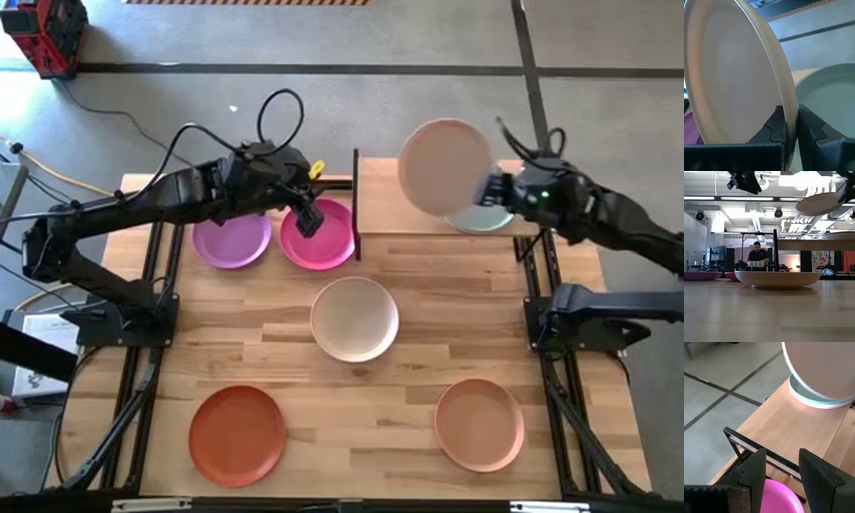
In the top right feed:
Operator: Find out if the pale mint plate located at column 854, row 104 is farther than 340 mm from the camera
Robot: No.
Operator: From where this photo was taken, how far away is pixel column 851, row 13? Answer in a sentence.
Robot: From where the picture was taken, pixel column 851, row 13 is about 1728 mm away.
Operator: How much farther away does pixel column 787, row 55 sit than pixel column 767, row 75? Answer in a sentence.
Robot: Along the depth axis, pixel column 787, row 55 lies beyond pixel column 767, row 75 by 1771 mm.
